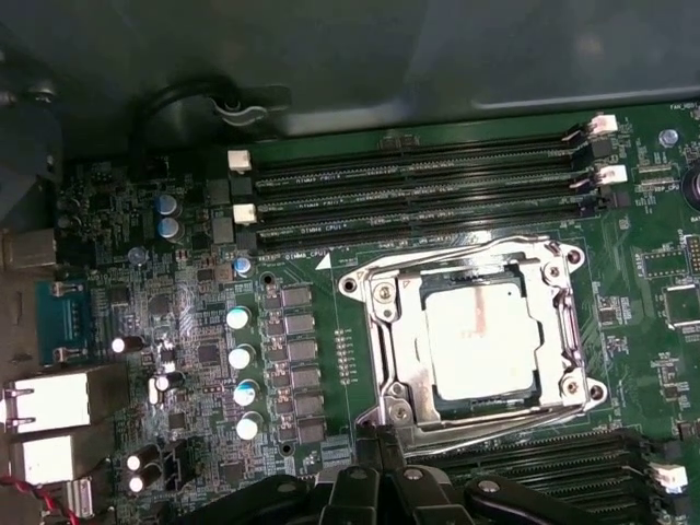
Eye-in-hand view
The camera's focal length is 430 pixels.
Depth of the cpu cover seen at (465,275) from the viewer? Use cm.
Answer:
17.3 centimeters
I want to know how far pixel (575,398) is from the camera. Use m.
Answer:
0.170 meters
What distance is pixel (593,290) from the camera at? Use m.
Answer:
0.179 meters
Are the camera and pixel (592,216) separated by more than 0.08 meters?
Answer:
Yes
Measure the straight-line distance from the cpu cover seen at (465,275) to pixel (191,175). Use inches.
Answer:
4.6 inches
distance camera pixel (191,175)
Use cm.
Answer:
17.5 centimeters
